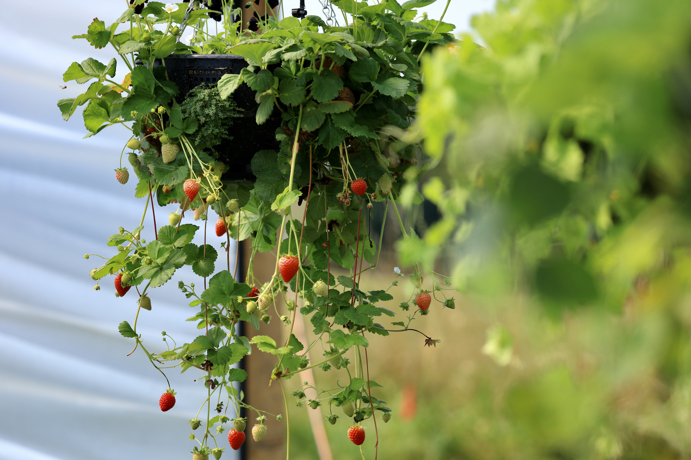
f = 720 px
<question>I wonder if the green strawberry leaf at (252,49) is further away from the camera than the red stem at (205,277). Return a boolean.</question>
<answer>False</answer>
<question>I wonder if the strawberry runner stem at (152,211) is further away from the camera than the spot at pixel (687,91). Return a boolean.</question>
<answer>True</answer>
<question>I wonder if the black hanging planter is further away from the camera than the spot at pixel (619,76). Return a boolean.</question>
<answer>True</answer>
